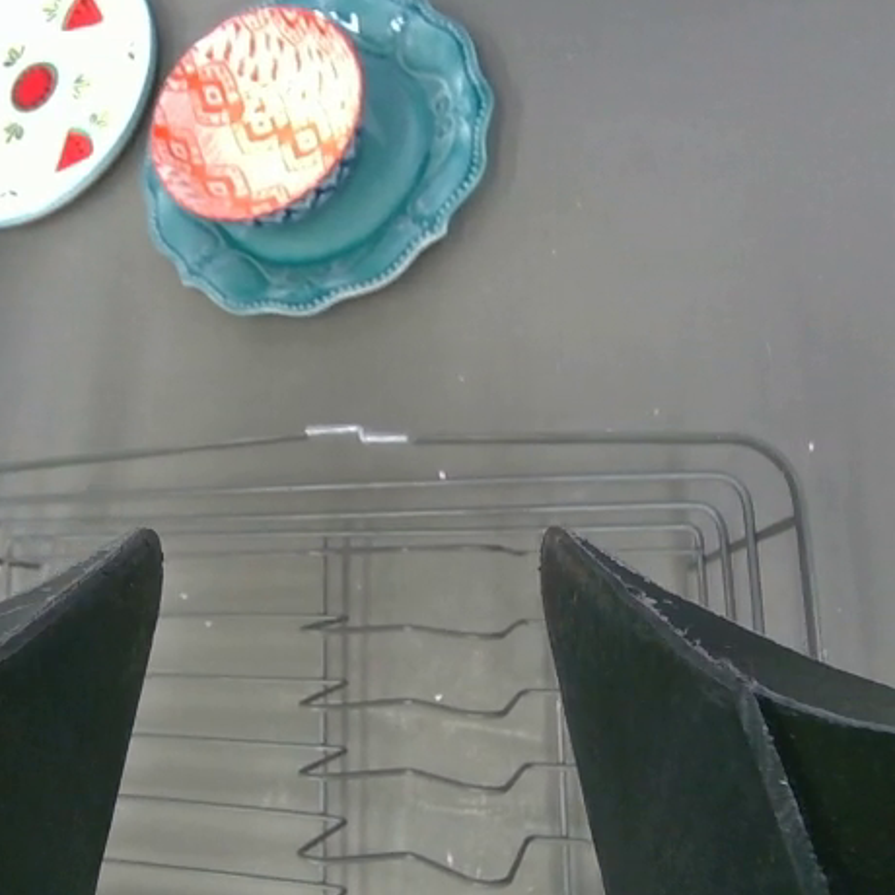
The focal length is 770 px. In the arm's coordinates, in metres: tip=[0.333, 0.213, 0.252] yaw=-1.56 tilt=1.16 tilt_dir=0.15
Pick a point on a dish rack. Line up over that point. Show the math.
Dish rack: pixel (351, 736)
Going straight down, the gripper lands at: (509, 607)
Gap right in the picture ≈ -0.080 m
Gap up in the picture ≈ -0.061 m
Picture right, in the arm's axes = (cos(yaw), sin(yaw)) = (cos(-1.56), sin(-1.56)) = (0.011, -1.000)
Picture up, in the arm's axes = (-sin(yaw), cos(yaw)) = (1.000, 0.011)
Move = gap right * picture right + gap up * picture up = -0.080 * (0.011, -1.000) + (-0.061) * (1.000, 0.011) = (-0.062, 0.079) m
Target = tip + move = (0.333, 0.213) + (-0.062, 0.079) = (0.271, 0.292) m
Distance to move = sqrt((-0.062)^2 + 0.079^2) = 0.100 m
Lined up already (within 0.02 m)? 0.100 >= 0.02, so no
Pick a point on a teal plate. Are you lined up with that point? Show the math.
Teal plate: pixel (419, 164)
Going straight down, the gripper lands at: (509, 607)
Gap right in the picture ≈ -0.034 m
Gap up in the picture ≈ 0.235 m
Picture right, in the arm's axes = (cos(yaw), sin(yaw)) = (cos(-1.56), sin(-1.56)) = (0.011, -1.000)
Picture up, in the arm's axes = (-sin(yaw), cos(yaw)) = (1.000, 0.011)
Move = gap right * picture right + gap up * picture up = -0.034 * (0.011, -1.000) + 0.235 * (1.000, 0.011) = (0.235, 0.037) m
Target = tip + move = (0.333, 0.213) + (0.235, 0.037) = (0.568, 0.250) m
Distance to move = sqrt(0.235^2 + 0.037^2) = 0.238 m
Lined up (within 0.02 m)? 0.238 >= 0.02, so no
